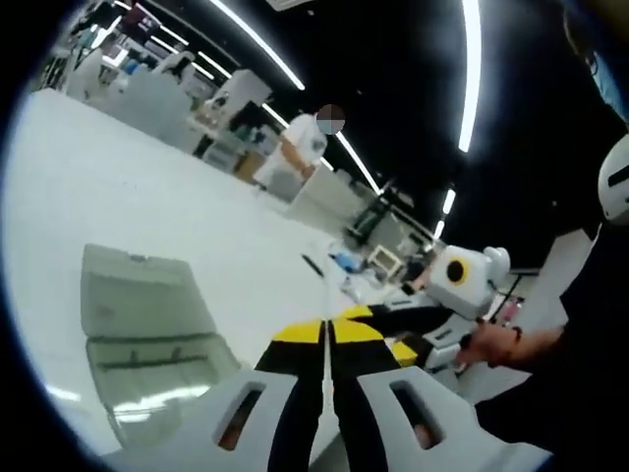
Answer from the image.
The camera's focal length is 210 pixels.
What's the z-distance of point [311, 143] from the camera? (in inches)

57.2 inches

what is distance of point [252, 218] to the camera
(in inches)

30.1 inches

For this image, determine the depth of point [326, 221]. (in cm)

152.4 centimeters

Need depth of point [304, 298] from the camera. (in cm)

50.3 centimeters

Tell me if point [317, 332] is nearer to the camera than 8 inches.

Yes

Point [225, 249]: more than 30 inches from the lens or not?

No

